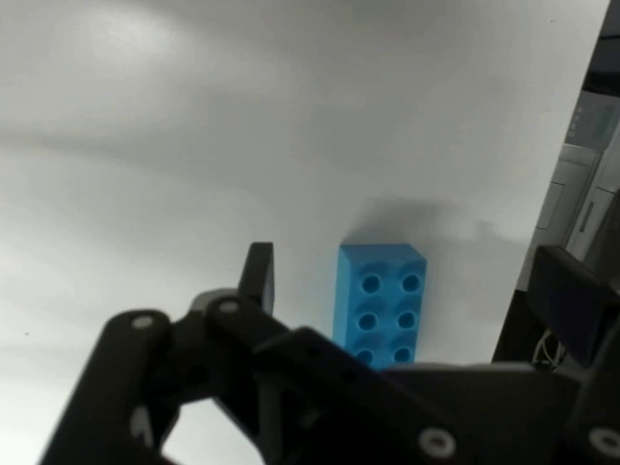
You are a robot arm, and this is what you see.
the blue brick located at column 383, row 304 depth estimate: 7 inches.
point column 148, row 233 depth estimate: 7 inches.
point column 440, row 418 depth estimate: 3 inches.
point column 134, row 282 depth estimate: 7 inches.
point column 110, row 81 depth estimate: 6 inches.
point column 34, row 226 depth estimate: 7 inches.
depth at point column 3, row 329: 7 inches.
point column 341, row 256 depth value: 8 inches.
